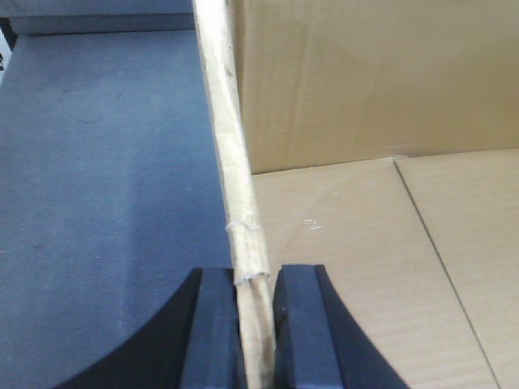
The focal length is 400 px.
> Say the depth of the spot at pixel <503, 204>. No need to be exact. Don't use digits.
thirteen inches
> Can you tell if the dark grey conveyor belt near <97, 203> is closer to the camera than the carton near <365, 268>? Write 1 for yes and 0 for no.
0
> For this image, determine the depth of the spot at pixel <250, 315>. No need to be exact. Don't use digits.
four inches
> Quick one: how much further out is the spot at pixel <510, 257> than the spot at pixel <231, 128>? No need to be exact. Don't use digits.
eight inches
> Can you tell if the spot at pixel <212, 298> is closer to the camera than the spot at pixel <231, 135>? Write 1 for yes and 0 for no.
1
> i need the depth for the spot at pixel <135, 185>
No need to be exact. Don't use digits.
twenty-two inches
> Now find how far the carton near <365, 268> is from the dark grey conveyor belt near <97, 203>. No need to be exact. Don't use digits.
fourteen inches
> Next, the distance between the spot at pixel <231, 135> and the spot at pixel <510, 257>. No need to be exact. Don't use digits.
eleven inches
